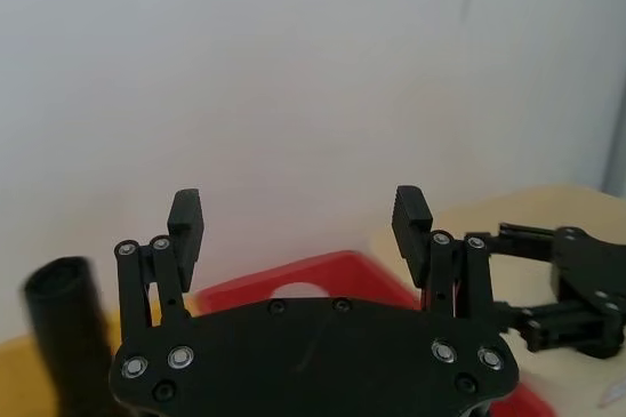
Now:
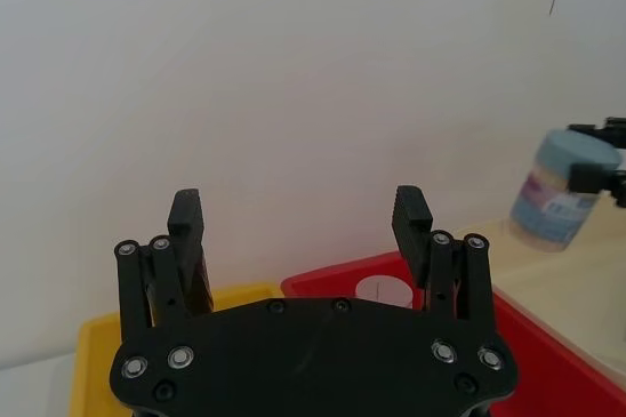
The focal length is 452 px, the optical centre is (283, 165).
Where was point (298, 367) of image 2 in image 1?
on the gripper
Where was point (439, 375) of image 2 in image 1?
on the gripper
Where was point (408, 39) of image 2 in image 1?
[324, 39]
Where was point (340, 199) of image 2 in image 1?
[260, 204]
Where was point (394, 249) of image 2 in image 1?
[319, 253]
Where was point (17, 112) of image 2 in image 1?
out of view
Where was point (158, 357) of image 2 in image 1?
on the gripper
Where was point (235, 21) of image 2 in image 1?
[136, 17]
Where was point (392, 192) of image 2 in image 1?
[314, 195]
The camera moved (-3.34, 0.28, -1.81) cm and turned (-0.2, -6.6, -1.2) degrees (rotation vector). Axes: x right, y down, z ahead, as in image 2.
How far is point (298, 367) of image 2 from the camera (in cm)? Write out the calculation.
Match in image 1: it moves with the camera, so can't triangulate
Estimated depth ≈ 9.7 cm
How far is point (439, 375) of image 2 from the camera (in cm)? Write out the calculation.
Match in image 1: it moves with the camera, so can't triangulate
Estimated depth ≈ 9.5 cm
